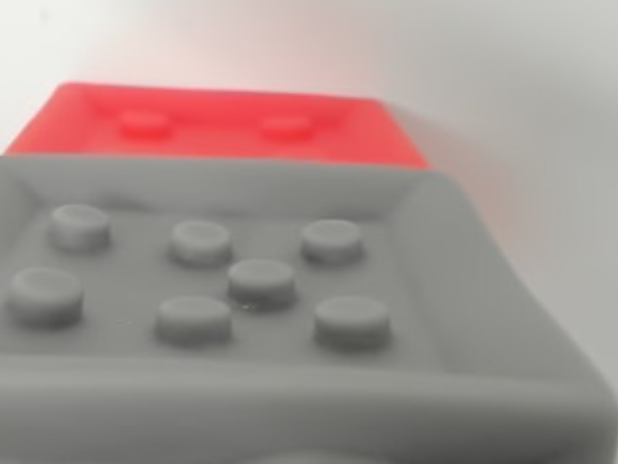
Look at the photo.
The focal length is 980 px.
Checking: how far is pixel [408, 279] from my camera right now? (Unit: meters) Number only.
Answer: 0.091
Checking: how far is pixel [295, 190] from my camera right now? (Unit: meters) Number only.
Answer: 0.104
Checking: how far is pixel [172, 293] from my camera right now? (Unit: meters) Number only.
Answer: 0.084
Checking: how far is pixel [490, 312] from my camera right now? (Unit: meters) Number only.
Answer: 0.083
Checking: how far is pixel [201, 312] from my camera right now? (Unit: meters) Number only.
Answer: 0.076
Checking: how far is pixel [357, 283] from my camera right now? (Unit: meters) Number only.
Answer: 0.089
